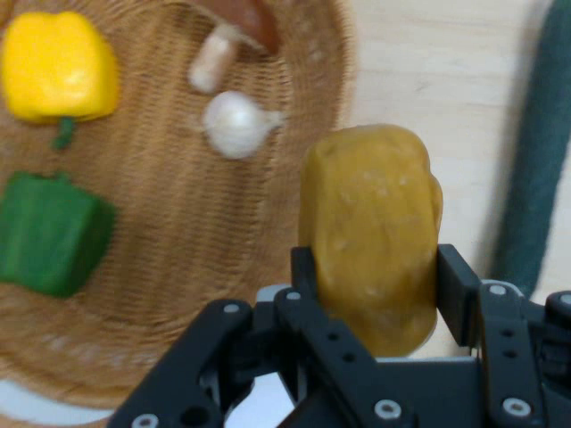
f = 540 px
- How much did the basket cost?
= The photo can't show what the basket cost, so I can't tell.
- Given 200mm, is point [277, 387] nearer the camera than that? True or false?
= false
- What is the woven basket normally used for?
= Holding or carrying things
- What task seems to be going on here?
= A gripper seems to be moving a toy-like vegetable into or out of a basket.
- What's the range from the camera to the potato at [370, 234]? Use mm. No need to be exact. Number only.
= 178
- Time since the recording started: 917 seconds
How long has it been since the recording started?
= 917 seconds
